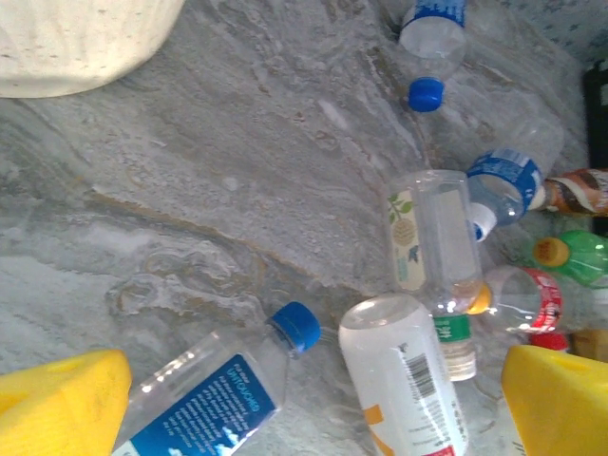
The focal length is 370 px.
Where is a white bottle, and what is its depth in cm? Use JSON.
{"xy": [408, 381], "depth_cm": 23.1}
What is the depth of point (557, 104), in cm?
50.8
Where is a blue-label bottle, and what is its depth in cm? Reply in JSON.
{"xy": [204, 400], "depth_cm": 18.4}
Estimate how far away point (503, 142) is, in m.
0.37
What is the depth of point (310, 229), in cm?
29.1
